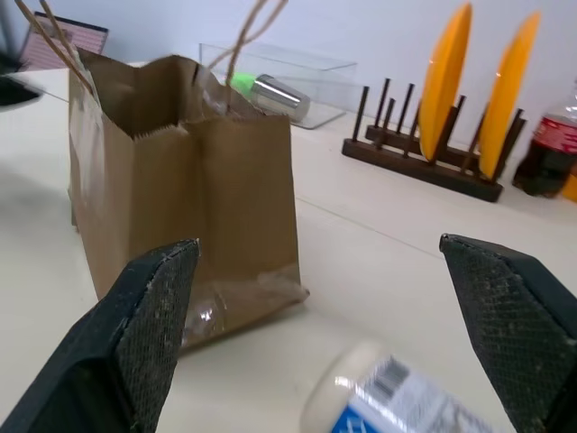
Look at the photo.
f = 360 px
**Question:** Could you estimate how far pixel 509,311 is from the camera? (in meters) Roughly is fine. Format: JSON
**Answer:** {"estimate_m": 0.07}

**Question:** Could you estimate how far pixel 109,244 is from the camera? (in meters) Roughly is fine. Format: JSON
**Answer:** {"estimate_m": 0.18}

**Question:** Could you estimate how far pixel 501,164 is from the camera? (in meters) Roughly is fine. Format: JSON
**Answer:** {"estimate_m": 0.42}

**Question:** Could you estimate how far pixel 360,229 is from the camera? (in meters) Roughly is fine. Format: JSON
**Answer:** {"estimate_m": 0.33}

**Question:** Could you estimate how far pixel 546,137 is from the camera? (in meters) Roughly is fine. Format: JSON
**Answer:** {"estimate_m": 0.43}

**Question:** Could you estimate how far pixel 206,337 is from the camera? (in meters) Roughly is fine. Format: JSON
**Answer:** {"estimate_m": 0.20}

